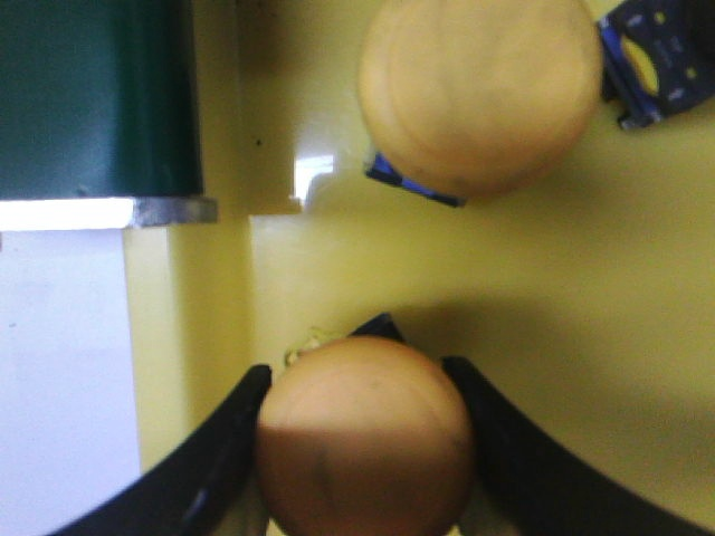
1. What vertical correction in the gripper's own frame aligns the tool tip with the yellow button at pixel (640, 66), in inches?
up 3 inches
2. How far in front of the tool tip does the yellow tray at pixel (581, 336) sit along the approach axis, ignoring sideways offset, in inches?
2 inches
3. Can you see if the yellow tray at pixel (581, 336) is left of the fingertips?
no
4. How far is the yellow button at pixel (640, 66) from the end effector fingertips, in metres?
0.10 metres
